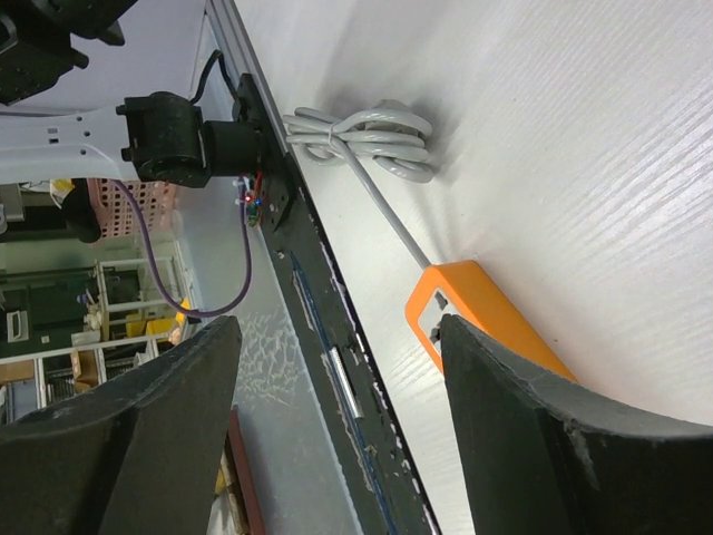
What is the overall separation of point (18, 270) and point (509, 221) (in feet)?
17.624

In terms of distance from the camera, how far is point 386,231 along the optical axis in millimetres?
375

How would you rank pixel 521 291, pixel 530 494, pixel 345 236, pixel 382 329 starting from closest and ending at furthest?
1. pixel 530 494
2. pixel 521 291
3. pixel 382 329
4. pixel 345 236

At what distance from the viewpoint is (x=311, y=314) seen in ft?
1.616

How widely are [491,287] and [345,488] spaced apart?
0.954 feet

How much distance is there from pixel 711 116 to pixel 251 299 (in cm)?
55.1

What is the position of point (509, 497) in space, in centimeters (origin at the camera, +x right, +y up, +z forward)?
(2.8, -4.2, 8.8)

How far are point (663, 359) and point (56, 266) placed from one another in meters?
5.398

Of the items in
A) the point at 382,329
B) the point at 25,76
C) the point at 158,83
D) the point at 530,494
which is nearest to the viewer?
the point at 530,494

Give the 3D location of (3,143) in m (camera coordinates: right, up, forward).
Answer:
(-0.318, 0.112, 0.422)

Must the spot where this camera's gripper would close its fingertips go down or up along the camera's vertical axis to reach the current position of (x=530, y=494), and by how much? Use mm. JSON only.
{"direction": "down", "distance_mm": 20}

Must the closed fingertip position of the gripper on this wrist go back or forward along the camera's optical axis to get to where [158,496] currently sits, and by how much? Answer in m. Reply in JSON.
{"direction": "back", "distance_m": 0.066}

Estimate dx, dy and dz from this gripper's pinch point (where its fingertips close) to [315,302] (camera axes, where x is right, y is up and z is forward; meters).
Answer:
(-0.036, -0.018, 0.338)

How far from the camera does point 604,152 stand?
0.223 metres

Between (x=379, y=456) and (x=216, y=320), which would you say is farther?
(x=379, y=456)

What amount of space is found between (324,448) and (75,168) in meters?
0.372

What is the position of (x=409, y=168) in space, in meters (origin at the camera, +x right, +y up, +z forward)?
(0.033, 0.062, 0.305)

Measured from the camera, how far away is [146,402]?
80mm

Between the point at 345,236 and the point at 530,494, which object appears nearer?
the point at 530,494

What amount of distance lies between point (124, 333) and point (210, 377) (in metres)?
4.975

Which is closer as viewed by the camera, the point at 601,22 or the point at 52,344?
the point at 601,22

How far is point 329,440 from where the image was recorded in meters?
0.492

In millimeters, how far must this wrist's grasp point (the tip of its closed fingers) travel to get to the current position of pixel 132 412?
80

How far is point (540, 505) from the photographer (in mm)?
75

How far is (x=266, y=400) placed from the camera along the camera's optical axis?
0.638 metres

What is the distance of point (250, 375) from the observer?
69.0 centimetres

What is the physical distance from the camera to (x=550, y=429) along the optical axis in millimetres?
71
